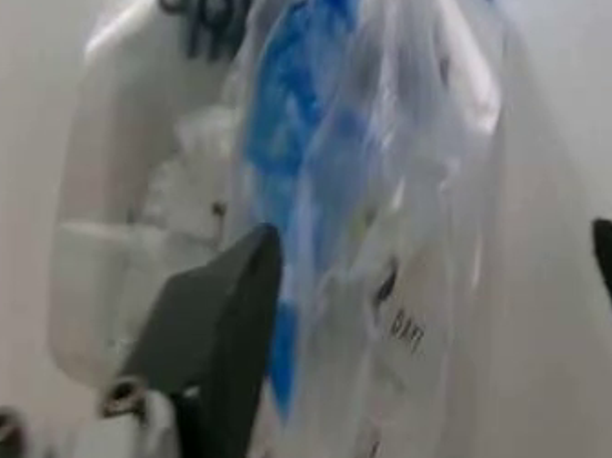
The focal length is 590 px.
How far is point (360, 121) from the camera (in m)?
0.387
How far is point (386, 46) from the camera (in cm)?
40.3
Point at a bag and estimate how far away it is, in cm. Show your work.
Pixel: (342, 132)
Opposite edges: (74, 131), (485, 207)
Size in the image = √((485 - 74)² + (207 - 131)²) = 418 px
Real size ≈ 29.0 cm
Distance from the camera = focal length × real size / size in the image = 590 × 29.0 / 418 = 40.9 cm
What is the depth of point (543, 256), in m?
0.443
